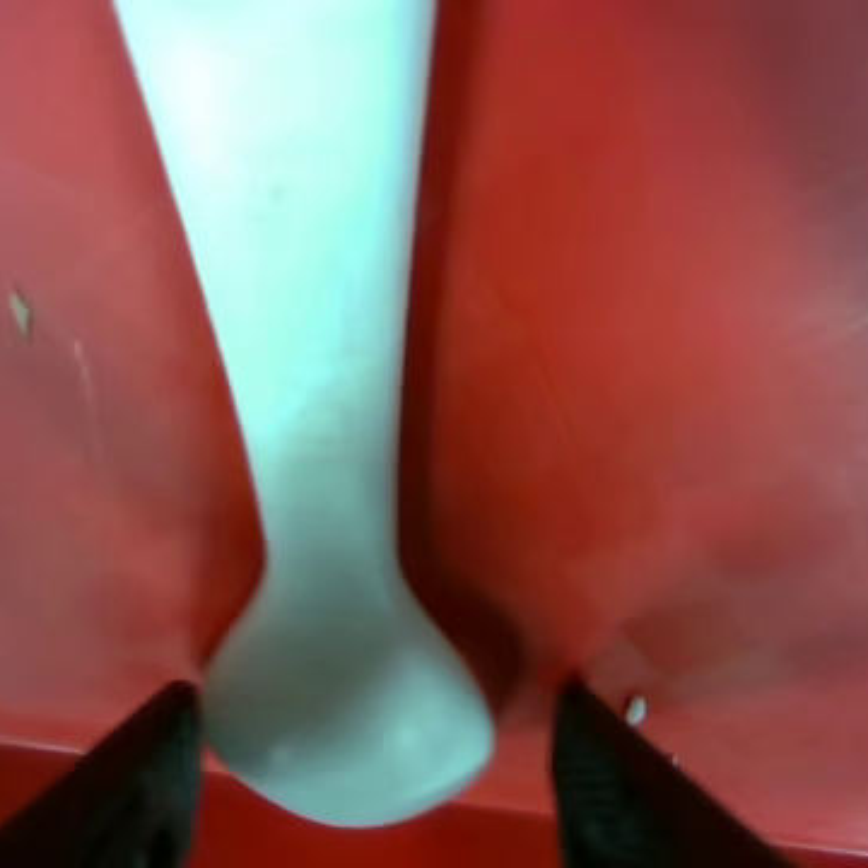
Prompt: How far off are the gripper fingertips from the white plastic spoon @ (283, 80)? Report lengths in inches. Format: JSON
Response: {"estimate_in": 3}

